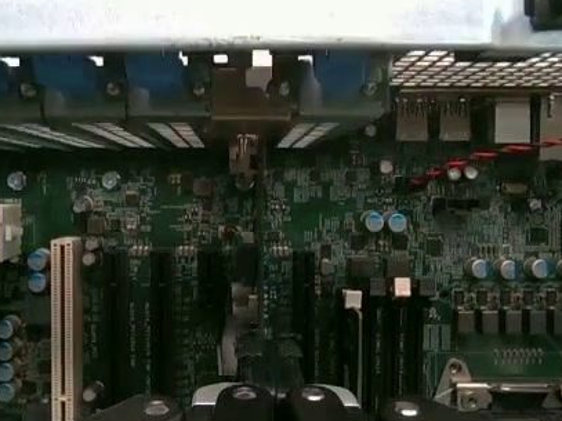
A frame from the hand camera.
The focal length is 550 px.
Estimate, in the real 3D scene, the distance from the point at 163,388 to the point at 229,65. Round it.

Roughly 16 cm.

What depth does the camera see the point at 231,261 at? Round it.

Roughly 24 cm.

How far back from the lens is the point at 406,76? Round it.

Roughly 19 cm.

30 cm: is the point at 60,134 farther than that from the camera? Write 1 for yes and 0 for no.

0

